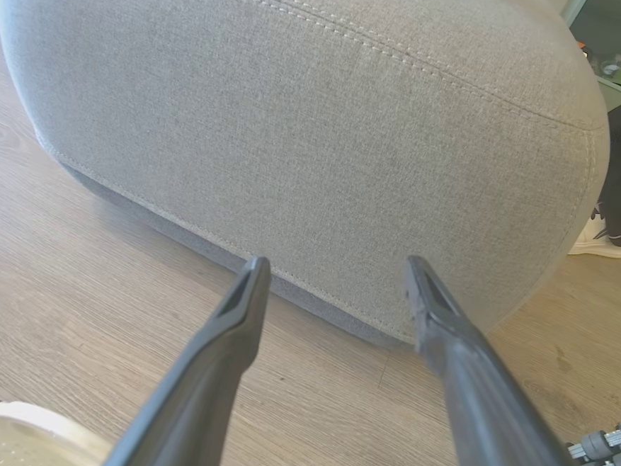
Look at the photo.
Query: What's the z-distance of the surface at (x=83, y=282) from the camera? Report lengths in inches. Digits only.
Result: 17.2
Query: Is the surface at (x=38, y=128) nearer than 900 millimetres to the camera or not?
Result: yes
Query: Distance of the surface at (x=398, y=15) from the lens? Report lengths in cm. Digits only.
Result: 21.5
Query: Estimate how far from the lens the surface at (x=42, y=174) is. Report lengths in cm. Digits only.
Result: 54.8
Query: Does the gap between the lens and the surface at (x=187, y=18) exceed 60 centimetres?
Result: no
